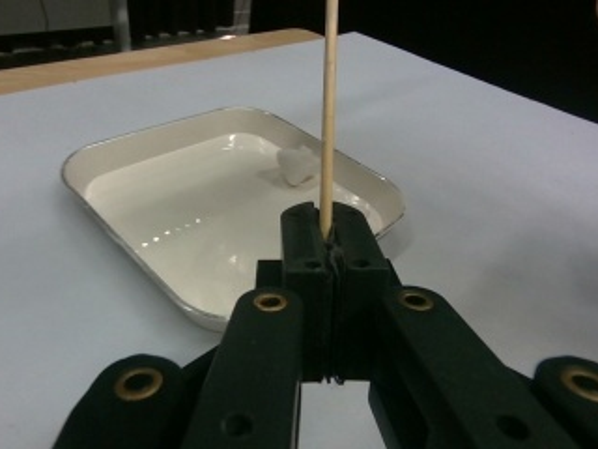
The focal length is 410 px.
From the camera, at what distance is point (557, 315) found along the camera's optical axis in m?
0.21

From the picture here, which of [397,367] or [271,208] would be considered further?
[271,208]

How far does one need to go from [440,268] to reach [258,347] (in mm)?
185

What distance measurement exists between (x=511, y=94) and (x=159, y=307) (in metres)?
0.46

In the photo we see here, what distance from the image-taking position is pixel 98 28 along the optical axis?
1738 mm

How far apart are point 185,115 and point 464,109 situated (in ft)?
0.90

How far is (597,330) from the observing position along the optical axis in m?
0.21

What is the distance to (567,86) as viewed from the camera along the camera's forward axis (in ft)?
2.41

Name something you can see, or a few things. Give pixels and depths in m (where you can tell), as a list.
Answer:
- wooden skewer (329,103)
- white tray (156,144): 0.255 m

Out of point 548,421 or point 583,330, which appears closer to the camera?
point 548,421

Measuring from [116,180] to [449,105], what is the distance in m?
0.33

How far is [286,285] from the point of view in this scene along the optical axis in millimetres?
78

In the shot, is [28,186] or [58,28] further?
[58,28]

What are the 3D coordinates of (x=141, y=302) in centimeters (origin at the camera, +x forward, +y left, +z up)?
(17.5, 6.9, -3.4)

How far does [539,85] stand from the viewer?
0.77 m

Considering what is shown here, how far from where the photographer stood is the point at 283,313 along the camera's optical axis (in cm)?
6.9

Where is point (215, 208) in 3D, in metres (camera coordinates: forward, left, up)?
(0.230, 0.048, 0.009)

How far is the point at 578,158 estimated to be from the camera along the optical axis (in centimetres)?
36.9
